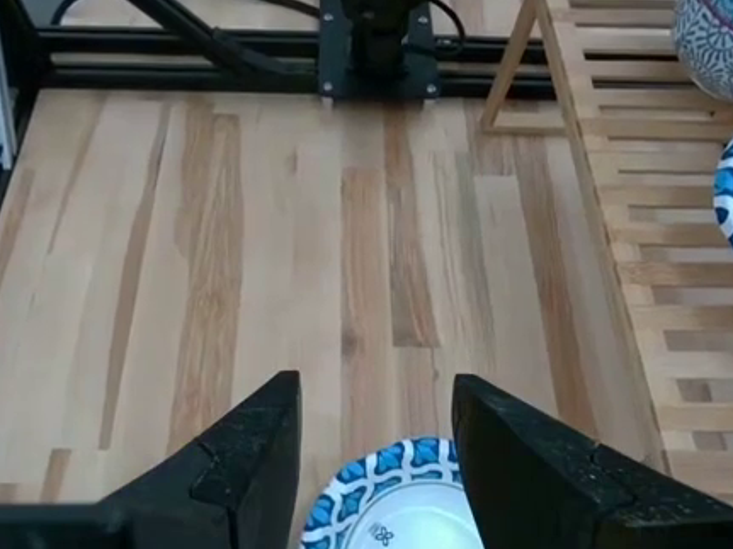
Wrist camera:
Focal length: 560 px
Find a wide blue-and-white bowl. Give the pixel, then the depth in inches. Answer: (403, 536), 15.8 inches
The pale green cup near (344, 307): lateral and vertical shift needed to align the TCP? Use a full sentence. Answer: The camera can't see the pale green cup from here.
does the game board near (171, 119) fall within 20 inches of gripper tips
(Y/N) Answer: The camera can't see the game board from here.
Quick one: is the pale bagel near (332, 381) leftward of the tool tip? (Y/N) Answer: There isn't a pale bagel in this view.
